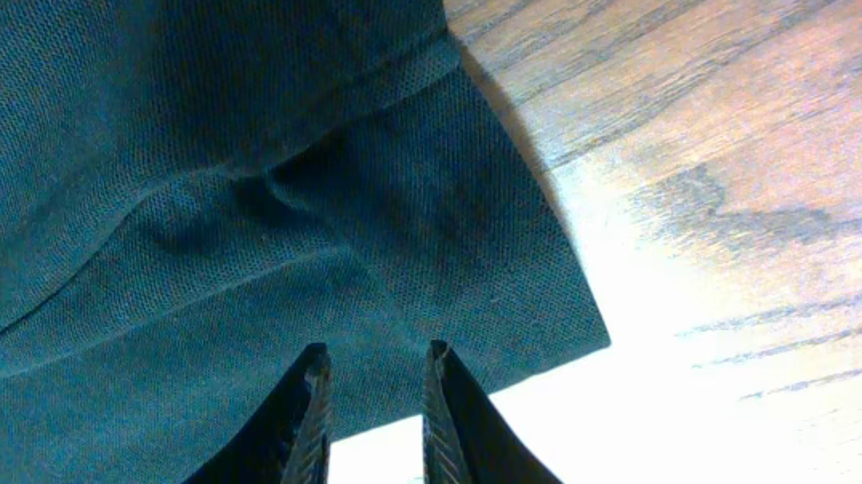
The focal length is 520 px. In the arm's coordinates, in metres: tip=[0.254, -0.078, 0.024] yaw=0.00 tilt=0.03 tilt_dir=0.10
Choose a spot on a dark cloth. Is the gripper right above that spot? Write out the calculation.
Dark cloth: at (202, 181)
Going straight down, the gripper lands at: (374, 279)
Gap right in the picture ≈ -0.039 m
Gap up in the picture ≈ 0.025 m
Picture right, in the arm's axes = (cos(yaw), sin(yaw)) = (cos(0.00), sin(0.00)) = (1.000, 0.000)
Picture up, in the arm's axes = (-sin(yaw), cos(yaw)) = (0.000, 1.000)
Move = gap right × picture right + gap up × picture up = -0.039 × (1.000, 0.000) + 0.025 × (0.000, 1.000) = (-0.039, 0.025) m
Target = tip + move = (0.254, -0.078) + (-0.039, 0.025) = (0.215, -0.053) m
Distance to move = √((-0.039)² + 0.025²) = 0.046 m
Lined up (within 0.02 m)? 0.046 ≥ 0.02, so no
